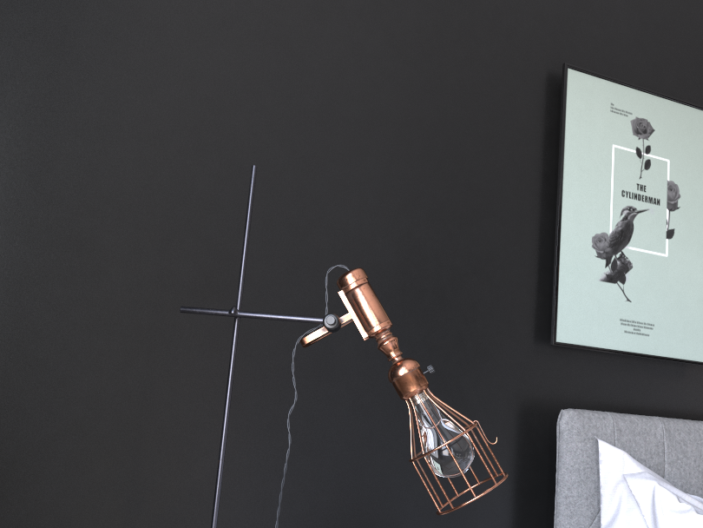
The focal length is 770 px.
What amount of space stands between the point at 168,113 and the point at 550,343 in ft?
5.01

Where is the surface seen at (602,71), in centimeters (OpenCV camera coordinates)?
(101, -77, 309)

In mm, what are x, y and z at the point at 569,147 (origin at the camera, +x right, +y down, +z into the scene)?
(822, -440, 2901)

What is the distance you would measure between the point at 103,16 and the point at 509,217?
1.51 metres

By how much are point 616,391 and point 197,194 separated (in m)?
1.72

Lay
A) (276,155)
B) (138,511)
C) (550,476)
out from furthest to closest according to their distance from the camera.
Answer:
1. (550,476)
2. (276,155)
3. (138,511)

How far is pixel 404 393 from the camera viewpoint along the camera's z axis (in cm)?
169

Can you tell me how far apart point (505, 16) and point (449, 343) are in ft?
4.15

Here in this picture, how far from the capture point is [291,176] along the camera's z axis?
8.12ft

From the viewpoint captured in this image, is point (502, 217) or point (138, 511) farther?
point (502, 217)

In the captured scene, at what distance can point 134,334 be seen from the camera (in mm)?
2212

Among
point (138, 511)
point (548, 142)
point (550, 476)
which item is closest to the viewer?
point (138, 511)

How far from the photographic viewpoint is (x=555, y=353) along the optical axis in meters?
2.81

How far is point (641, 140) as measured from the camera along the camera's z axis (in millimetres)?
3058

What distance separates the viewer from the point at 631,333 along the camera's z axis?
2908 millimetres

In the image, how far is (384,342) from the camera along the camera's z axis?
5.62 feet

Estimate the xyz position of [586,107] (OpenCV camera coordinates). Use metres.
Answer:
(0.90, -0.60, 2.96)

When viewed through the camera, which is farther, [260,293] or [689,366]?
[689,366]

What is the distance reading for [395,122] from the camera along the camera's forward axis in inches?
105

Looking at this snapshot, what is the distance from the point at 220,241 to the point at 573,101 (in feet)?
4.86

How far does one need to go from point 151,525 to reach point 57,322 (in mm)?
628

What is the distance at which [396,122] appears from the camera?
105 inches

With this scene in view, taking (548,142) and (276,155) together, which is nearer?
(276,155)
